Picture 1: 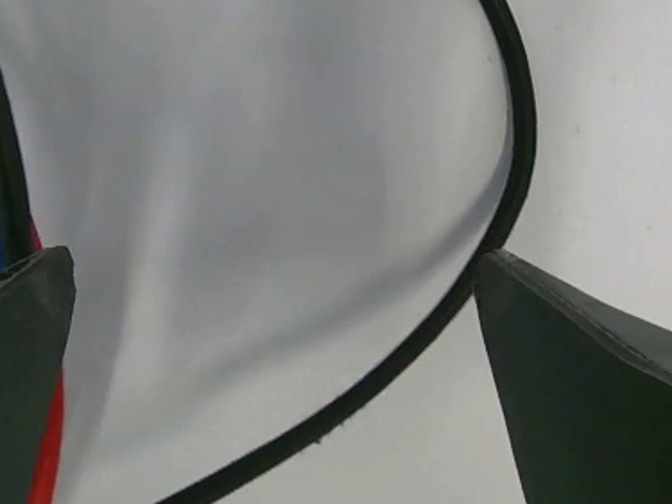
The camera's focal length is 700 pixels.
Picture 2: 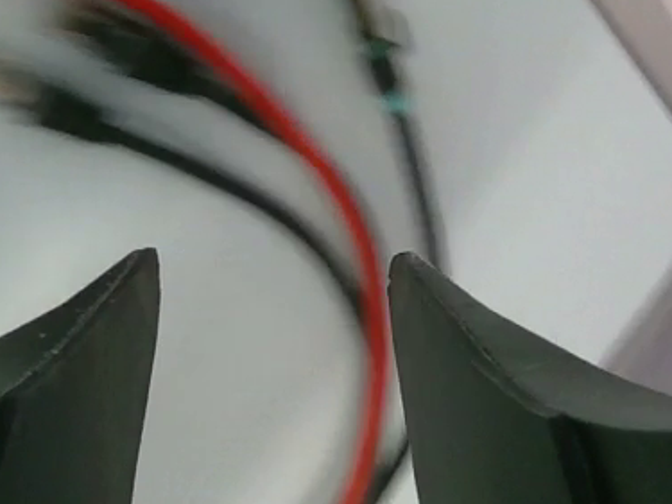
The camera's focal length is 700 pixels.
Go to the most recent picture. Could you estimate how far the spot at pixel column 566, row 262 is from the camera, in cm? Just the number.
31.6
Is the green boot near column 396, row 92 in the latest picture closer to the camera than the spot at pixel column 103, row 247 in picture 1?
no
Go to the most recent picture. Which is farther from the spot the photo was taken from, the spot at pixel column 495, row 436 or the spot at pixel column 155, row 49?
spot at pixel column 155, row 49
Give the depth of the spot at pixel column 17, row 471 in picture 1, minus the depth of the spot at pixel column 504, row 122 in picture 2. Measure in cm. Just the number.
-15.2
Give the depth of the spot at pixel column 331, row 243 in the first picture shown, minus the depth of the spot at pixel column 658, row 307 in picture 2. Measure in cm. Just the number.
-16.3
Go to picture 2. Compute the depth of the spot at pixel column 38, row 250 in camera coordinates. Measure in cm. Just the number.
19.7
